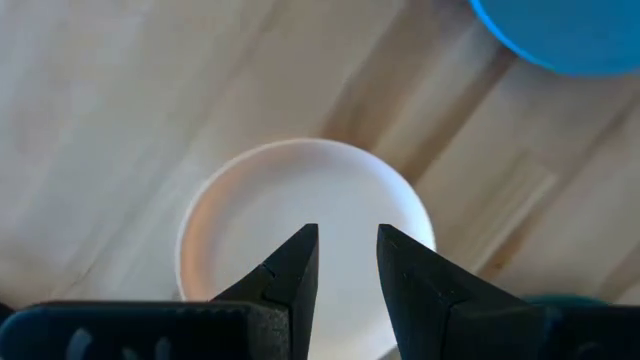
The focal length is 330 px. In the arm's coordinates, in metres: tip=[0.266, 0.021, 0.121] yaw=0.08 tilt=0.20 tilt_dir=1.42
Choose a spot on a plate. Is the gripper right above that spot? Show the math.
Plate: pixel (298, 181)
Going straight down, the gripper lands at: (328, 181)
Gap right in the picture ≈ -0.022 m
Gap up in the picture ≈ 0.000 m
Picture right, in the arm's axes = (cos(yaw), sin(yaw)) = (cos(0.08), sin(0.08)) = (0.997, 0.080)
Picture up, in the arm's axes = (-sin(yaw), cos(yaw)) = (-0.080, 0.997)
Move = gap right * picture right + gap up * picture up = -0.022 * (0.997, 0.080) + 0.000 * (-0.080, 0.997) = (-0.022, -0.002) m
Goal = tip + move = (0.266, 0.021) + (-0.022, -0.002) = (0.244, 0.019) m
Distance to move = sqrt((-0.022)^2 + (-0.002)^2) = 0.022 m
Lined up (within 0.02 m)? 0.022 >= 0.02, so no
